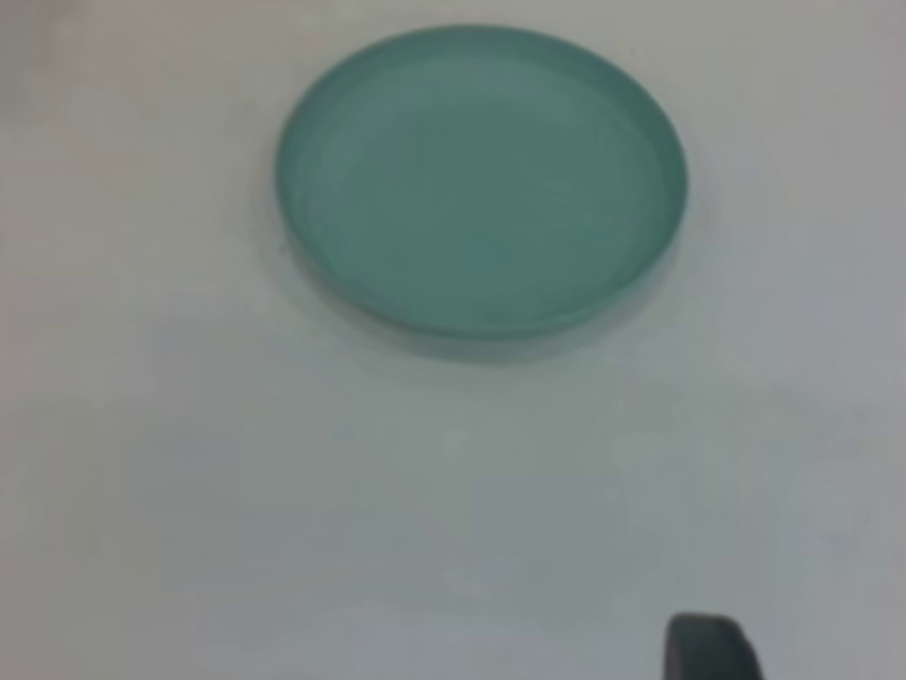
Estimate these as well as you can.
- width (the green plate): 20 centimetres.
